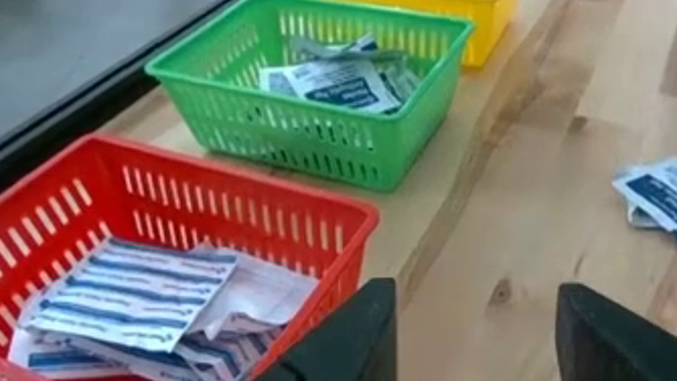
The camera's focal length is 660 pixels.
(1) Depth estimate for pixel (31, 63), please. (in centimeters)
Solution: 244.5 cm
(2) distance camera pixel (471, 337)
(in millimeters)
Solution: 270 mm
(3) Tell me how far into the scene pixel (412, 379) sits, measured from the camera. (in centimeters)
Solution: 25.8 cm
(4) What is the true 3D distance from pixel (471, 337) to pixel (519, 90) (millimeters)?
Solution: 203 mm
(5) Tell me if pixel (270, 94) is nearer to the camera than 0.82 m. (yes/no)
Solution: yes
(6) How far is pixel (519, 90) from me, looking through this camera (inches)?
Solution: 16.4 in
